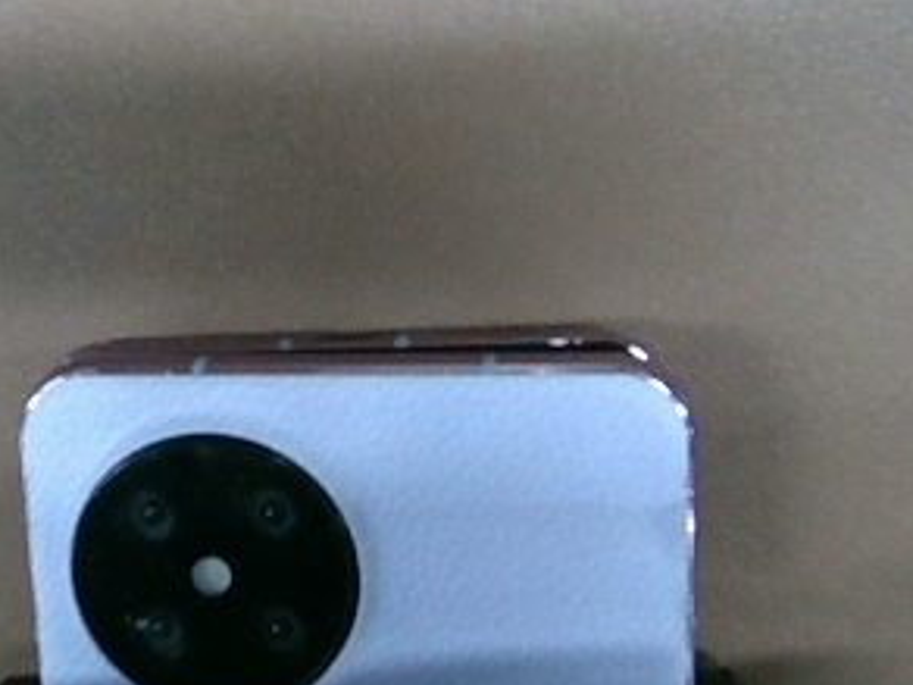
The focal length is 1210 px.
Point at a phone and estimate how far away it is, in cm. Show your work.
Pixel: (364, 580)
Opposite edges: (42, 674), (692, 674)
Size in pixels = 692 - 42 = 650 px
True size ≈ 7.0 cm
Distance = focal length * true size / size in pixels = 1210 * 7.0 / 650 = 13.0 cm
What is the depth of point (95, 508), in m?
0.12
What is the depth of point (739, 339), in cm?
14.3
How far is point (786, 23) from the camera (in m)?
0.14
